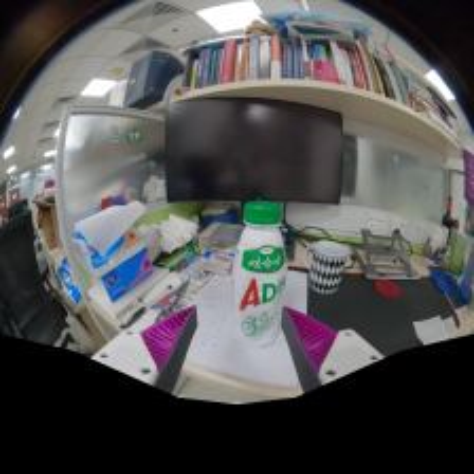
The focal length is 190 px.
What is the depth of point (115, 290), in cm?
28.9
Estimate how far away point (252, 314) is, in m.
0.207
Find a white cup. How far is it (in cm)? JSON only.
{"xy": [326, 265], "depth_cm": 33.7}
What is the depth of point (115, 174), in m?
0.354
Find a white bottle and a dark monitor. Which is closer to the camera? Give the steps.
White bottle: at (261, 263), depth: about 18.4 cm
Dark monitor: at (216, 149), depth: about 48.4 cm
Comparison: 18.4 < 48.4
Closer: white bottle
